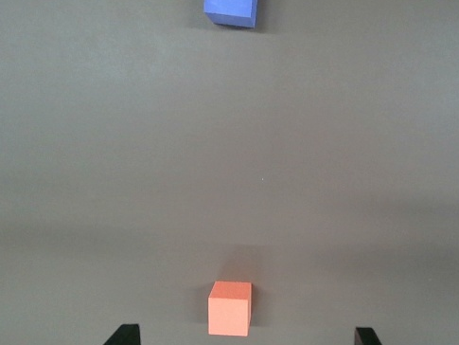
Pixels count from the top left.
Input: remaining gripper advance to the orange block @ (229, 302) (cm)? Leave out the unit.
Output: 38.2
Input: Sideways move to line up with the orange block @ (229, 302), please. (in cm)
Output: 5.5 left
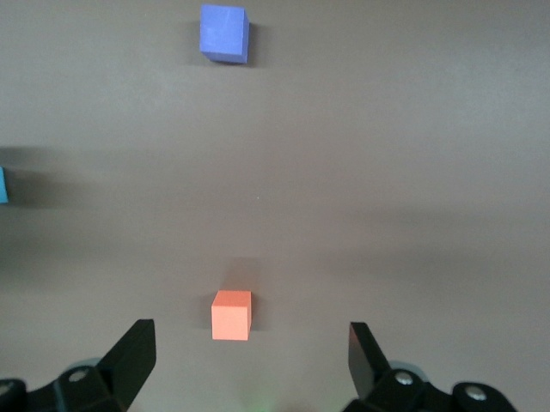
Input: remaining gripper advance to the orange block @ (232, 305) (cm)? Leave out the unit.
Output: 38.8
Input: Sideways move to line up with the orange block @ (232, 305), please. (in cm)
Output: 6.2 left
